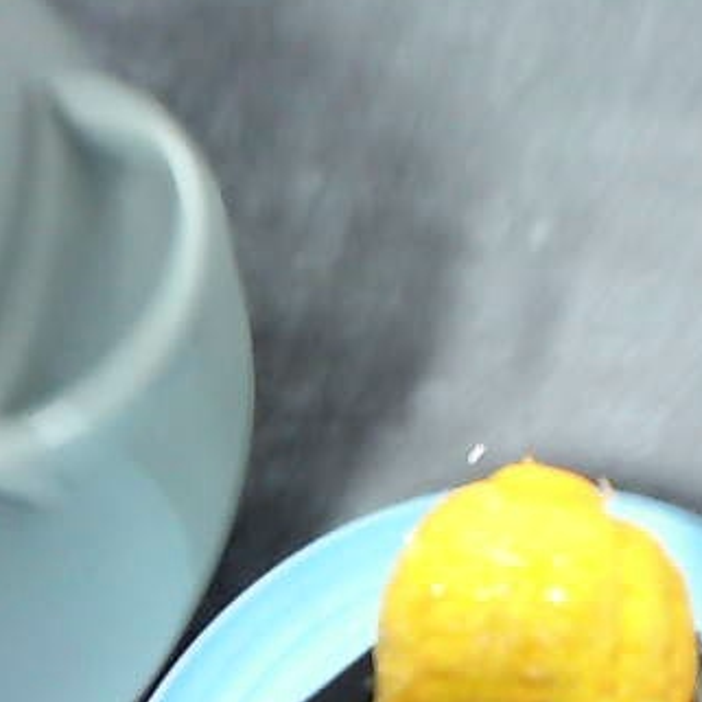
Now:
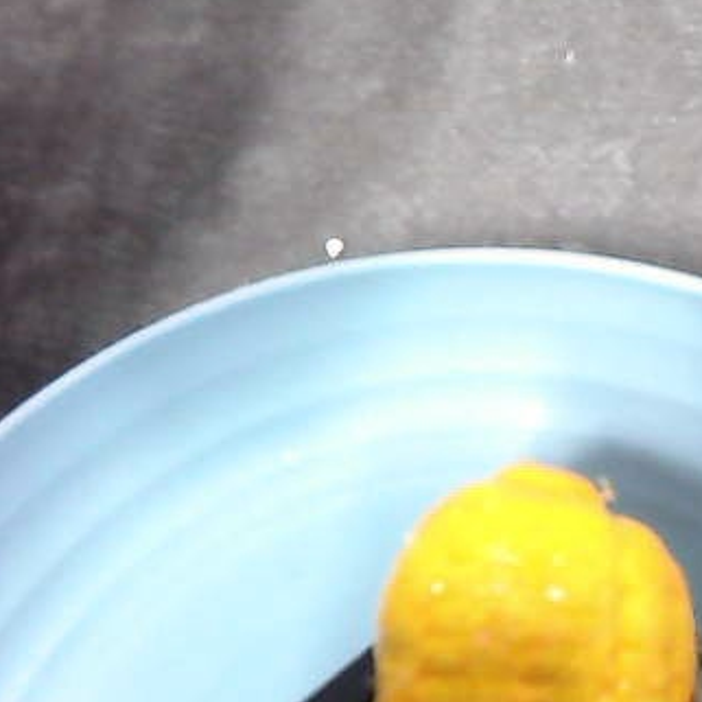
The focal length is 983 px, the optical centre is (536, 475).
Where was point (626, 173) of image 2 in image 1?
[659, 431]
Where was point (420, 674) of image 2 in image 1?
moved
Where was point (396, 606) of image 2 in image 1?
moved
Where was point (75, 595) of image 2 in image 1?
[316, 657]
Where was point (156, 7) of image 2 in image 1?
[367, 277]
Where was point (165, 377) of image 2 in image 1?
[388, 536]
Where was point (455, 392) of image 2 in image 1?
hidden
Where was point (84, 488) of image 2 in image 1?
[331, 595]
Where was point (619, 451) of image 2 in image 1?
hidden
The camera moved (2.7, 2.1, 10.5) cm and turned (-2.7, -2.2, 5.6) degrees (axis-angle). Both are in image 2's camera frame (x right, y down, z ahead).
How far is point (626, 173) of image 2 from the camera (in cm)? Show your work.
Match in image 1: (659, 431)
Lens distortion: small
Without the rotation = (659, 431) rotated by (2.7, 2.2, -5.6) degrees = (691, 370)
Shift in y = 370 - 173 = 197 px
Pixels from centre = 370 - 475 = -105 px
Depth = (focal length * move down - pixels from centre * move ahead) / shift = (983 * 2.1 - (-105) * 10.5) / 197 = (2064.3 - (-1102.5)) / 197 = 3166.8 / 197 = 16.1 cm
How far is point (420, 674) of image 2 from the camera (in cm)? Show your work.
Match in image 1: it moved, so can't triangulate
Depth by eye ~ 10.4 cm
